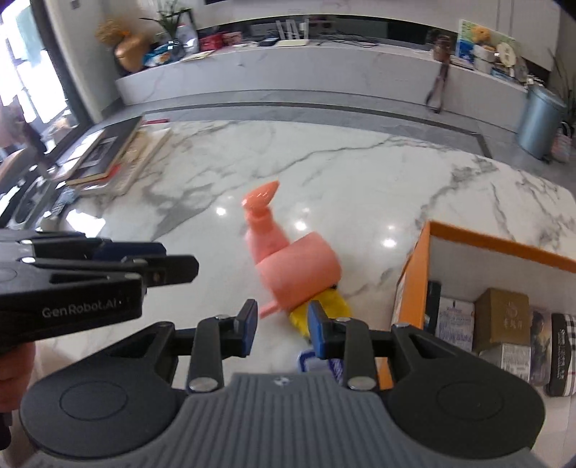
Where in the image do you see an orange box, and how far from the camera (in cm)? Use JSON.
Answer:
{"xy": [503, 248], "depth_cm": 16.6}

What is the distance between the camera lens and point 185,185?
1.403 feet

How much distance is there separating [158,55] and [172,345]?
7.549ft

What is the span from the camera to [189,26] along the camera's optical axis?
1455 millimetres

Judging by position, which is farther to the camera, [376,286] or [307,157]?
[307,157]

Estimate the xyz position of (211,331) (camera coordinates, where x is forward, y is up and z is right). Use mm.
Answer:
(87, -30, -25)

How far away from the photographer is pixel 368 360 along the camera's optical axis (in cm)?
6.9

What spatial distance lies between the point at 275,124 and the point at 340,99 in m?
1.12

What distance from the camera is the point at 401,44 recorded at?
1244 millimetres

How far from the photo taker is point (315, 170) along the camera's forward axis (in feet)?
1.33

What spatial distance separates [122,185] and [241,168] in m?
0.24

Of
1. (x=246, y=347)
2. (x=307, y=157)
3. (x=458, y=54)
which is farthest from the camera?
(x=458, y=54)

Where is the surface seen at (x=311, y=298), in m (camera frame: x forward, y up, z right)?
(0.263, -0.056, 0.028)

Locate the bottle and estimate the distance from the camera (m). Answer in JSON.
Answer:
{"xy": [264, 230], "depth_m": 0.260}

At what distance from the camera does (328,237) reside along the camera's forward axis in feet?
1.07

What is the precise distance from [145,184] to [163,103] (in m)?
1.83

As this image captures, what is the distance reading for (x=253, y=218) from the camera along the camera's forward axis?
251 millimetres

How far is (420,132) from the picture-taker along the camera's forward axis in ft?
3.74

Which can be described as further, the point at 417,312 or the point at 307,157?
the point at 307,157

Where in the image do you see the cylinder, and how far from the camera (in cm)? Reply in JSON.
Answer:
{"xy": [302, 273], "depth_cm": 24.7}
